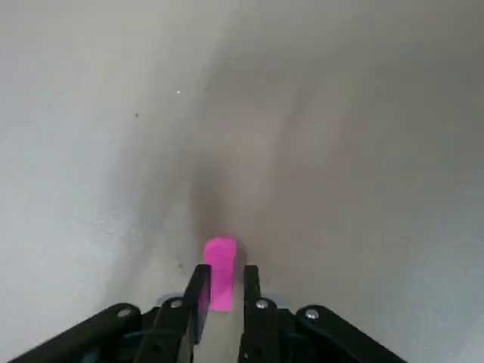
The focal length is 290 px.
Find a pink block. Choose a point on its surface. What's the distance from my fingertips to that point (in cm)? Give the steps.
Where the fingertips would meet: at (227, 280), depth: about 15.6 cm
Pink block: at (221, 249), depth: about 15.4 cm
Forward = object depth - fingertip depth = 15.4 - 15.6 = -0.2 cm
Right of the fingertips: about -0.3 cm
Down from the fingertips: about -1.7 cm
Distance = sqrt(forward^2 + right^2 + down^2) = sqrt((-0.2)^2 + (-0.3)^2 + (-1.7)^2) = 1.7 cm
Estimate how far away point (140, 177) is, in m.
0.158
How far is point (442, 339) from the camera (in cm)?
17.0
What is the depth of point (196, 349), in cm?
17.7
